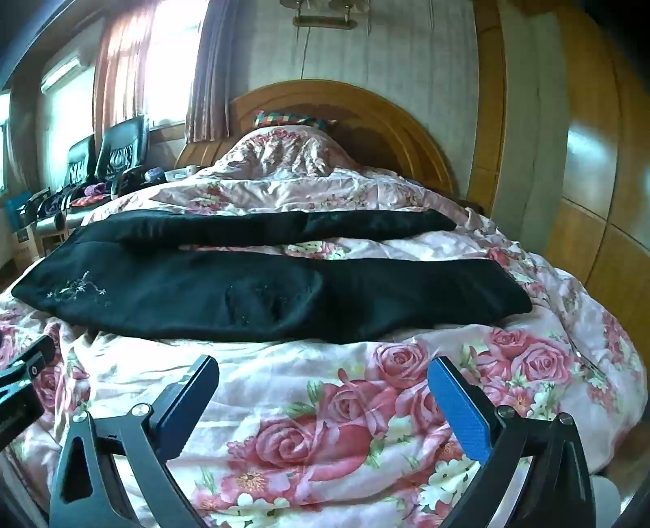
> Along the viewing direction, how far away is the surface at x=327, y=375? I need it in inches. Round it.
~8 inches
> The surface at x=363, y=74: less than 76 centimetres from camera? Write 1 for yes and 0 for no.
0
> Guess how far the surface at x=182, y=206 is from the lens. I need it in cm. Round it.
~59 centimetres
